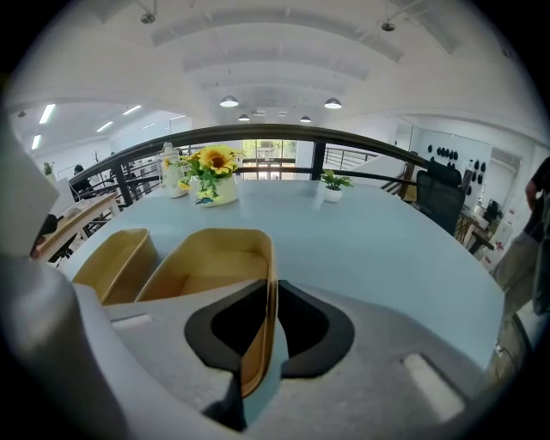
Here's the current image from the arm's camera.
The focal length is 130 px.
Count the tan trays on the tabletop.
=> Two trays
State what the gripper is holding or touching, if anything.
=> The gripper's black fingers are around the edge of a tan tray.
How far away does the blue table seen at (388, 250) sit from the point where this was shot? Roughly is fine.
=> 206 mm
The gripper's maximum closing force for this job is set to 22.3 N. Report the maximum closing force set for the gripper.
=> The maximum closing force is set to 22.3 N.
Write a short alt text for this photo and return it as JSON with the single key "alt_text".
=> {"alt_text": "Fisheye view from a robot gripper over a light blue table with trays and potted plants in a bright indoor workspace."}
